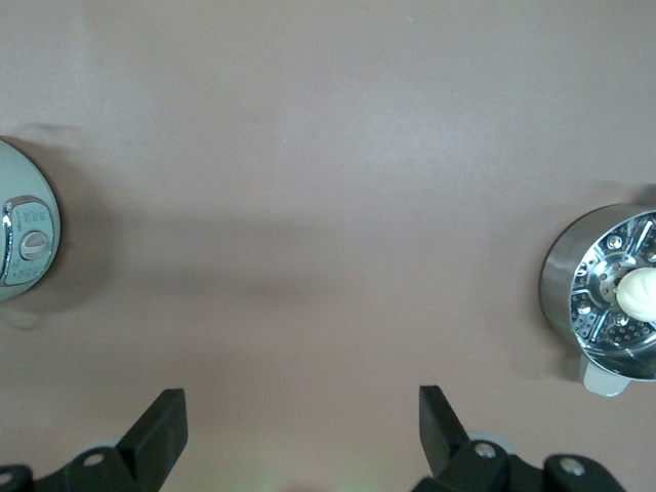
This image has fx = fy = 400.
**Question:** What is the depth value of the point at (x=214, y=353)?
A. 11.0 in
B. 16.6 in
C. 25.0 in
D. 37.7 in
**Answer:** C

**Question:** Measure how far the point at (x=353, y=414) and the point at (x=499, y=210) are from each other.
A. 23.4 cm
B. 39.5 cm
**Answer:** B

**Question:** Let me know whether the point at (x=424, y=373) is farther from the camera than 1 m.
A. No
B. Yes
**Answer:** A

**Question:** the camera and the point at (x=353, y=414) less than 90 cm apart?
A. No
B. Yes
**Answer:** B

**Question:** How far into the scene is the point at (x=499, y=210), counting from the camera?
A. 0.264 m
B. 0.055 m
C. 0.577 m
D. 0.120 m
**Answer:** C

